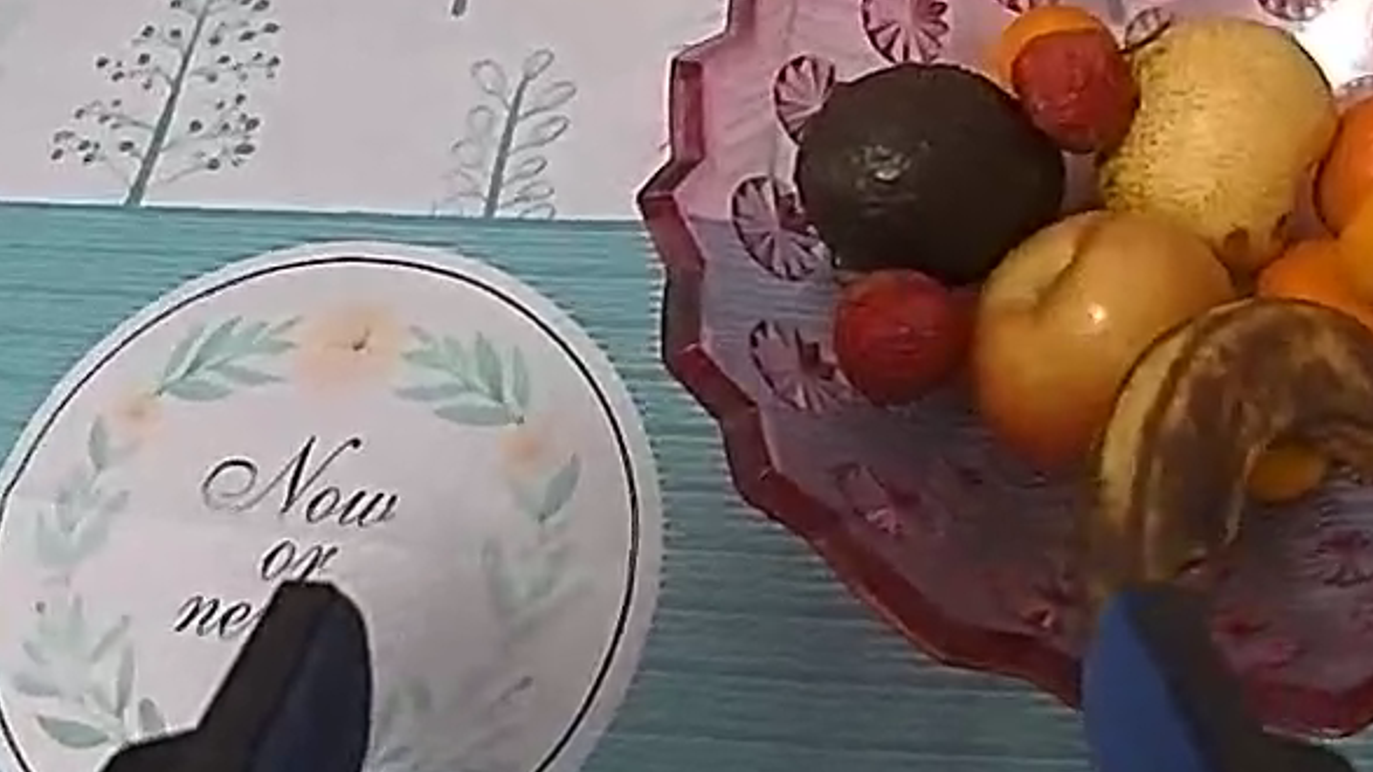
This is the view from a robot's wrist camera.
[INFO] distance camera to the apple at (1091, 284): 0.315 m
[INFO] the avocado at (922, 169) distance from lens: 0.339 m
[INFO] the avocado at (922, 169) width, estimated: 0.067 m
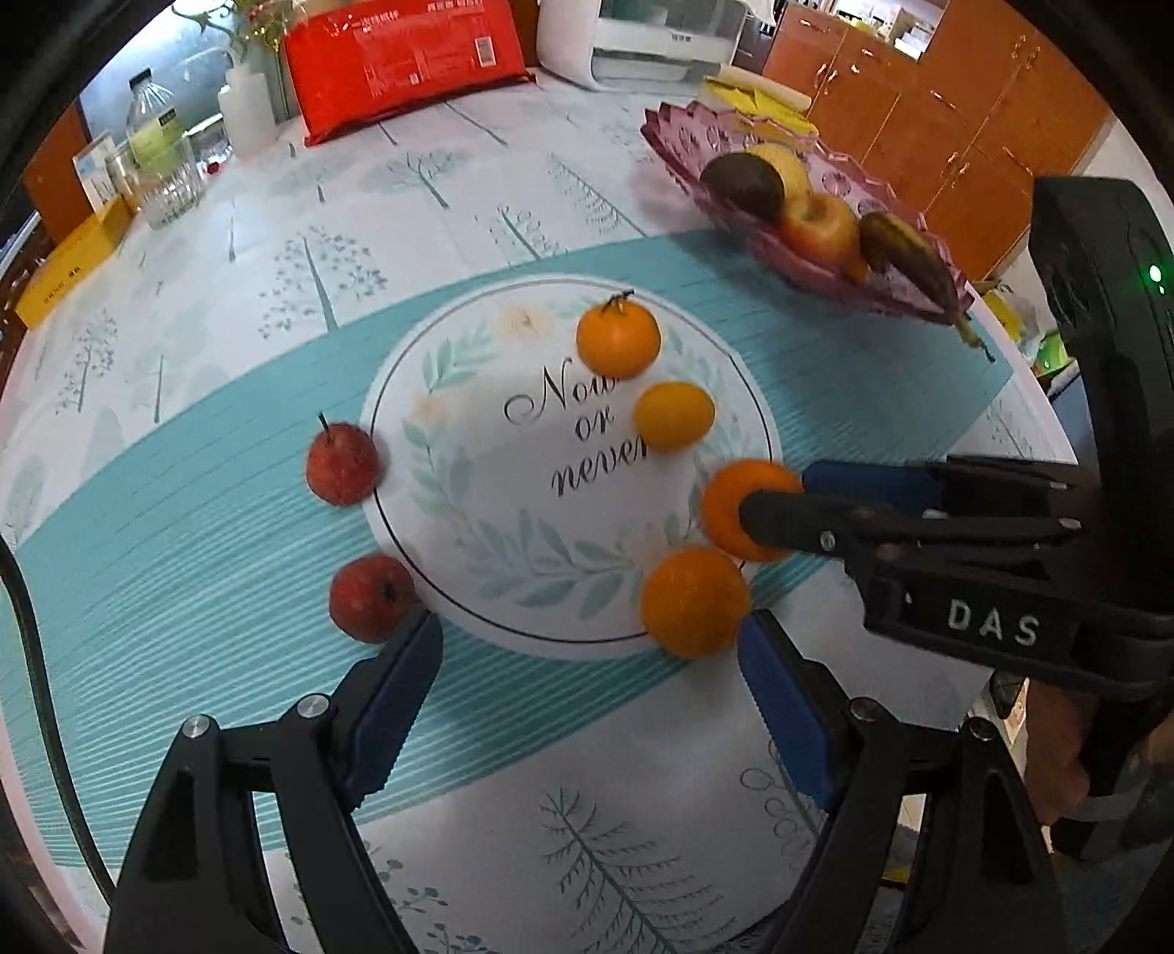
[INFO] distance camera to the round printed placemat at (527, 508): 0.185 m
[INFO] the large orange at (695, 601) distance from lens: 0.145 m
[INFO] the large orange at (695, 601) width, estimated: 0.039 m
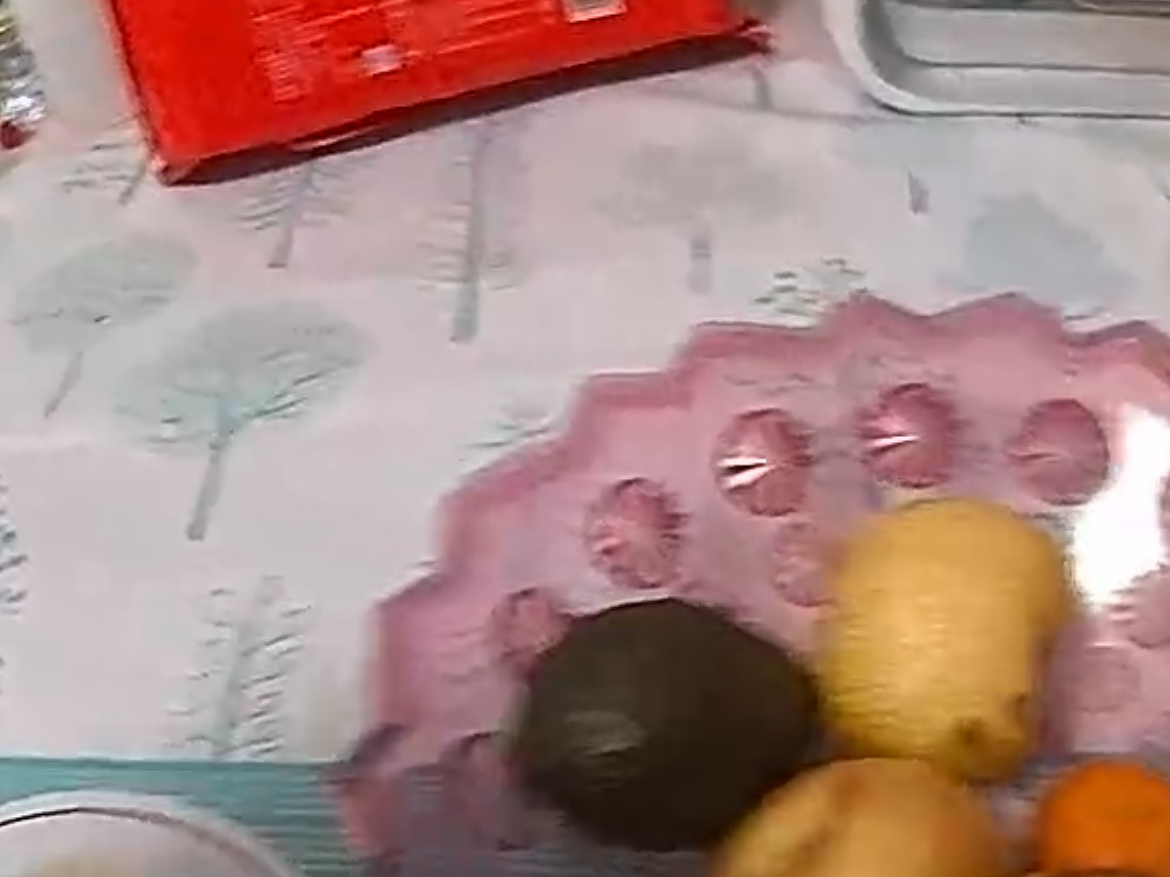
[INFO] distance camera to the avocado at (658, 720): 0.260 m
[INFO] the large orange at (1113, 812) distance from lens: 0.255 m
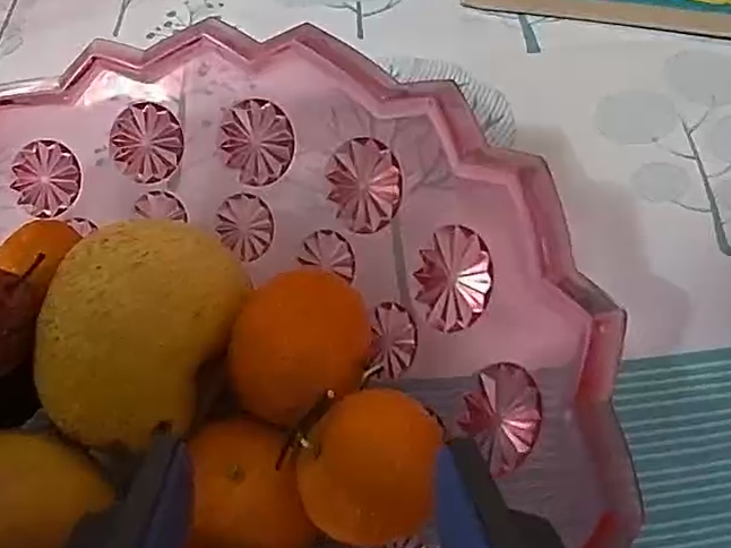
[INFO] distance camera to the orange at (299, 345): 0.178 m
